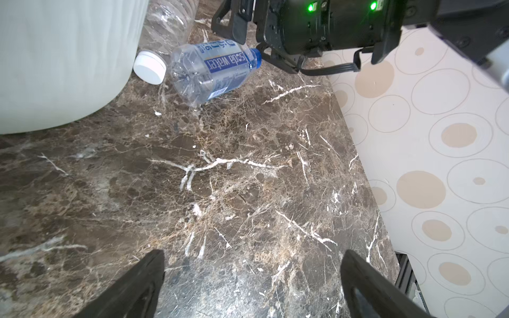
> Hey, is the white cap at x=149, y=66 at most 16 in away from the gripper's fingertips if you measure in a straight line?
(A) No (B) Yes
(B)
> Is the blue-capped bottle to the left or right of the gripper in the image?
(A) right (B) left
(B)
